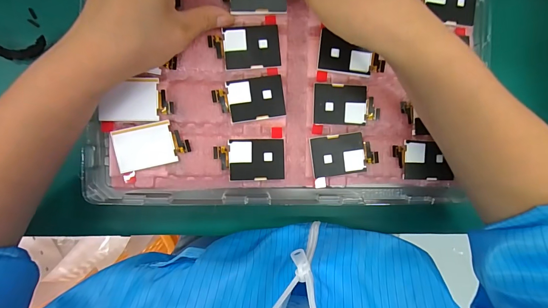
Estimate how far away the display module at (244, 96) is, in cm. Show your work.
Edge pixels: (212, 101), (283, 92)
Real size ≈ 6.0 cm
Size in pixels = √((283 - 212)² + (101 - 92)²) = 72 px
Focal length ≈ 290 px
Distance = focal length · real size / size in pixels = 290 · 6.0 / 72 = 24.2 cm
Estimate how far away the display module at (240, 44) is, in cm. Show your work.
Edge pixels: (208, 46), (279, 41)
Real size ≈ 5.9 cm
Size in pixels = √((279 - 208)² + (46 - 41)²) = 71 px
Distance = focal length · real size / size in pixels = 290 · 5.9 / 71 = 24.1 cm
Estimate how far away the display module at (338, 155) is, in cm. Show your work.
Edge pixels: (311, 158), (365, 151)
Real size ≈ 4.7 cm
Size in pixels = √((365 - 311)² + (158 - 151)²) = 54 px
Distance = focal length · real size / size in pixels = 290 · 4.7 / 54 = 25.2 cm
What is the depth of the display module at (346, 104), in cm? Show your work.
Edge pixels: (313, 108), (379, 110)
Real size ≈ 5.7 cm
Size in pixels = √((379 - 313)² + (110 - 108)²) = 66 px
Distance = focal length · real size / size in pixels = 290 · 5.7 / 66 = 25.0 cm
